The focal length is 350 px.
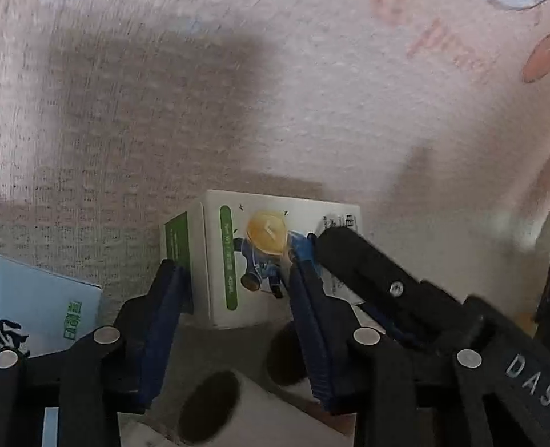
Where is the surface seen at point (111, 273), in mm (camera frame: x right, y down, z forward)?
(-71, 23, 141)

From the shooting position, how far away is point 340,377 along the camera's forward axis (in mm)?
75

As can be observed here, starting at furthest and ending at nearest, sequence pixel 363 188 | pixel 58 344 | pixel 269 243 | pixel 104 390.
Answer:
pixel 363 188 > pixel 269 243 > pixel 58 344 > pixel 104 390

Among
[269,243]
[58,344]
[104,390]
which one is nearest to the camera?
[104,390]

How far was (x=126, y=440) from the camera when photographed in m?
0.123

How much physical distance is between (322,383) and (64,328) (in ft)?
0.255

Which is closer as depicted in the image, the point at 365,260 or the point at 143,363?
the point at 143,363

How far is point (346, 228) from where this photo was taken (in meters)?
0.147

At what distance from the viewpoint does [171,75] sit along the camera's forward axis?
0.125 metres

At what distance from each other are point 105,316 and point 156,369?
0.071m

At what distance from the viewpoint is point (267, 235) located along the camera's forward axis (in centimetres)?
12.7

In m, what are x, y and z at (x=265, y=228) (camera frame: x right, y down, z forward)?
(-0.003, 0.002, 0.127)

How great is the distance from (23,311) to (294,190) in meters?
0.140

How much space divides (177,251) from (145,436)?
0.287 feet

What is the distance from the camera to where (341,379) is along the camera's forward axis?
0.074 m

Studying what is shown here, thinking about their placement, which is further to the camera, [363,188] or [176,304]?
[363,188]

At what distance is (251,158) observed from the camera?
16.3 cm

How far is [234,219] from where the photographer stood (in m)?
0.120

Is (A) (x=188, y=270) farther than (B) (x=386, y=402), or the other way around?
(A) (x=188, y=270)

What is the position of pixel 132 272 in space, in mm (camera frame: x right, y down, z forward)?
(-62, 23, 146)

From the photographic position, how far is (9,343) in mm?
80

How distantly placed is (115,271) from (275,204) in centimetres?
7.6

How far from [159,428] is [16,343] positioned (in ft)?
0.273
